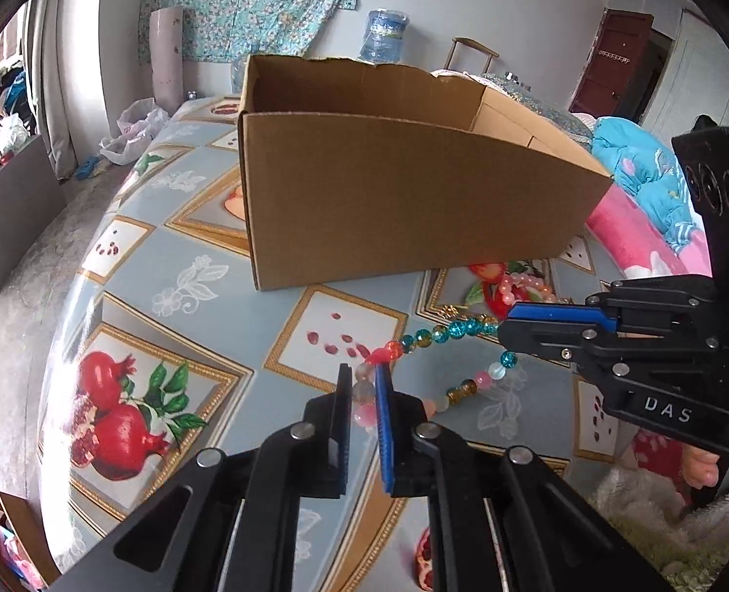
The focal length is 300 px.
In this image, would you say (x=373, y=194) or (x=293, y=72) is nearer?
(x=373, y=194)

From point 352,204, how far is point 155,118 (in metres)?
1.627

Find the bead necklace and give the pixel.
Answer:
(437,334)

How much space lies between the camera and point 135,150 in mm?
988

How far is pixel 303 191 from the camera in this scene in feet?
0.436

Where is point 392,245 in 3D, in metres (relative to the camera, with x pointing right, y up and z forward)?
(0.017, 0.031, 0.185)

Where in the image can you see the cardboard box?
(408,217)

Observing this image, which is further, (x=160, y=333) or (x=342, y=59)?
(x=342, y=59)

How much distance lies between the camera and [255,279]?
174mm

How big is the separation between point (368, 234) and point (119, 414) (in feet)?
0.588

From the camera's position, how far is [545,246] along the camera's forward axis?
245 mm

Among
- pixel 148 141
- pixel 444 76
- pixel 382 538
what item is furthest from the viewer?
pixel 148 141

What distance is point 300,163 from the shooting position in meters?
0.120

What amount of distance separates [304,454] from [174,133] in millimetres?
439

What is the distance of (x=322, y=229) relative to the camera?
6.15 inches

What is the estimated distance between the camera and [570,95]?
1.933 metres

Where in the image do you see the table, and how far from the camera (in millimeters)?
[179, 246], 193 millimeters

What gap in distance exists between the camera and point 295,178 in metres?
0.125

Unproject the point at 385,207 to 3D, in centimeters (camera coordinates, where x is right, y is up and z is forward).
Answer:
(1.1, 4.7, 15.6)

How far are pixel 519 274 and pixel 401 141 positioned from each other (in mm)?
166
